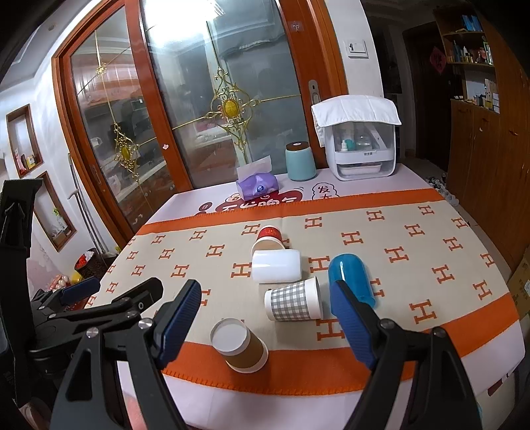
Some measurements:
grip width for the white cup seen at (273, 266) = 63mm
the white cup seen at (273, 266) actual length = 91mm
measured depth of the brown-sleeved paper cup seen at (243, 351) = 224mm
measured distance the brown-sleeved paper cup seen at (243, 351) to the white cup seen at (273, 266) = 173mm
